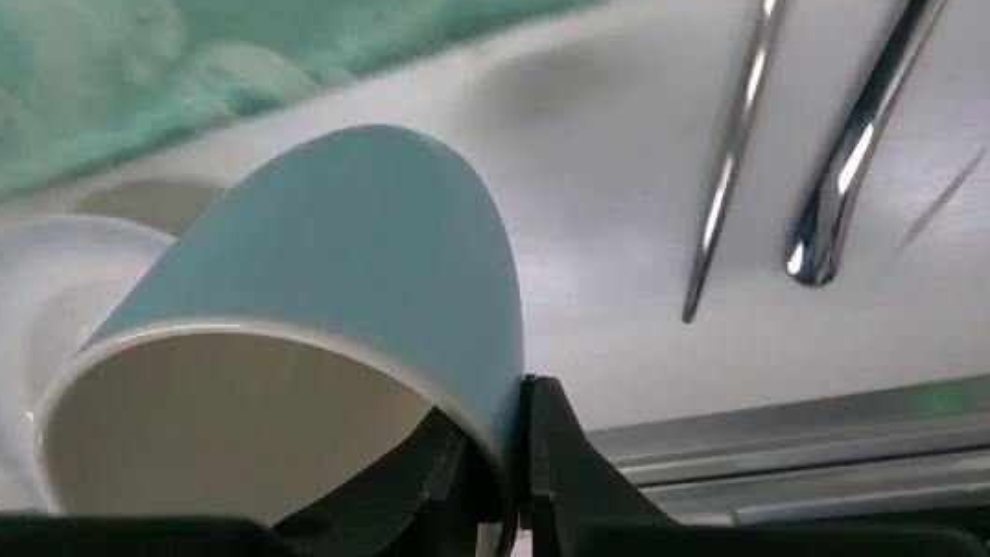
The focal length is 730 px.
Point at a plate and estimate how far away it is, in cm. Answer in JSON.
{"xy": [37, 286], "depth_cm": 30.1}
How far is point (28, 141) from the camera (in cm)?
29.3
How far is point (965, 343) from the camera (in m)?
0.268
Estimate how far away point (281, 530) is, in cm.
7.4
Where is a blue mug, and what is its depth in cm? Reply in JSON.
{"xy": [338, 301], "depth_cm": 10.7}
